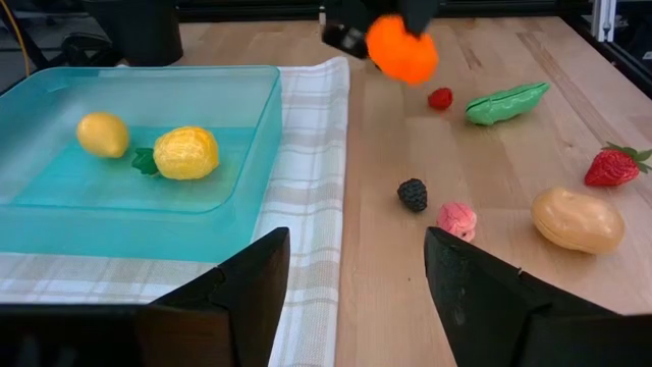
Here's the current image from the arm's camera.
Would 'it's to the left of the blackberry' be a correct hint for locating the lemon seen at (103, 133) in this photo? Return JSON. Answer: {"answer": "yes"}
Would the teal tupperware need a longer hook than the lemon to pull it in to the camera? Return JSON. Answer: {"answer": "no"}
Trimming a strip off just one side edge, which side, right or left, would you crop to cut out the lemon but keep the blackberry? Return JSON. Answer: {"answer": "left"}
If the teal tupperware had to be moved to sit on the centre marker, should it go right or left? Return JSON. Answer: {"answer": "right"}
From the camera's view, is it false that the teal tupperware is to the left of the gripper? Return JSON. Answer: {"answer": "no"}
